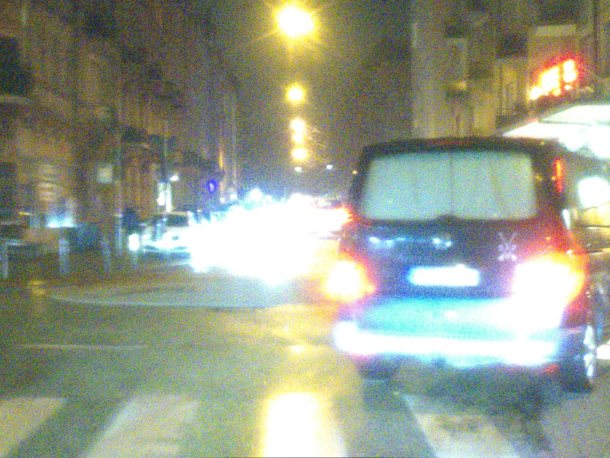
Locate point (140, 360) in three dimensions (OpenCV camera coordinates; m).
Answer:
(-1.50, 1.18, 11.87)

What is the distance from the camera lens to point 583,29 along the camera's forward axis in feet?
121

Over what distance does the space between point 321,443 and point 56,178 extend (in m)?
33.7

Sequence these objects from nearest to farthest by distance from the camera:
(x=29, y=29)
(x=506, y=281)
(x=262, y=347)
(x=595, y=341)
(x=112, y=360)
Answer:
(x=506, y=281) → (x=595, y=341) → (x=112, y=360) → (x=262, y=347) → (x=29, y=29)

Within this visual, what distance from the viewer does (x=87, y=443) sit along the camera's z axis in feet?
26.5

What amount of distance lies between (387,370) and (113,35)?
4155 cm

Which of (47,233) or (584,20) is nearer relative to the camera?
(584,20)

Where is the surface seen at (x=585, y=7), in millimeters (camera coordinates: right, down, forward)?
(7809, -6121, 36408)

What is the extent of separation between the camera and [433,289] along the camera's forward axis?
30.5 ft

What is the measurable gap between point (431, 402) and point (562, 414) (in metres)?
0.98

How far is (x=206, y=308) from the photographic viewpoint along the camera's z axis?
1788 centimetres

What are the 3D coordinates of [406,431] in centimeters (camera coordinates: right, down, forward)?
(67, 132, 861)

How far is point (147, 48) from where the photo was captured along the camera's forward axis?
196 feet

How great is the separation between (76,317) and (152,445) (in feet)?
30.3

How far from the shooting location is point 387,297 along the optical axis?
30.7ft

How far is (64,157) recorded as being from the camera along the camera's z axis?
42.8 meters

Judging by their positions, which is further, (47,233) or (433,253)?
(47,233)

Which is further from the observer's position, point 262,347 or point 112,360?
point 262,347

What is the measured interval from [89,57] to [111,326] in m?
33.4

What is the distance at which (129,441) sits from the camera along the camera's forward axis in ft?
26.9

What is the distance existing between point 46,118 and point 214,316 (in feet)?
80.0

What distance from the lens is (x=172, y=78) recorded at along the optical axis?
219 ft

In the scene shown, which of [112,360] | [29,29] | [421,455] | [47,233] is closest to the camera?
[421,455]
